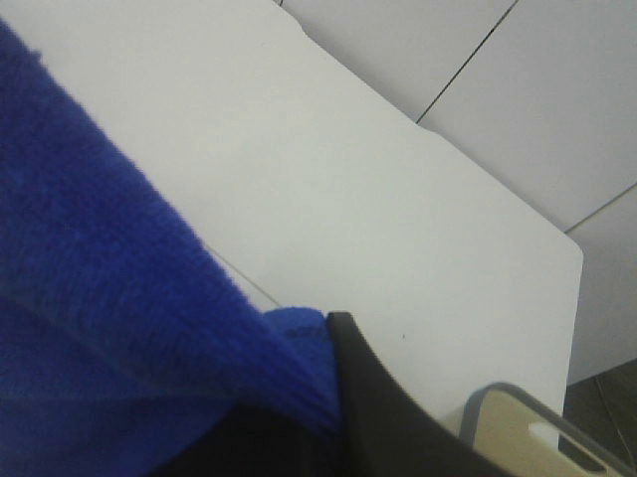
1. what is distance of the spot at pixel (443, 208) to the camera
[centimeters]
89.8 cm
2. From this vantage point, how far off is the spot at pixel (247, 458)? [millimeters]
63 mm
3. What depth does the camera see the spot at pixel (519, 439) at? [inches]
20.5 in
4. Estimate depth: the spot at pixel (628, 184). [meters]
0.918 m
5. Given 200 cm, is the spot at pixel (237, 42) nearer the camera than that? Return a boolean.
true
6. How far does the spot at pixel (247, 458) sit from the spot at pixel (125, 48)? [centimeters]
82.0 cm
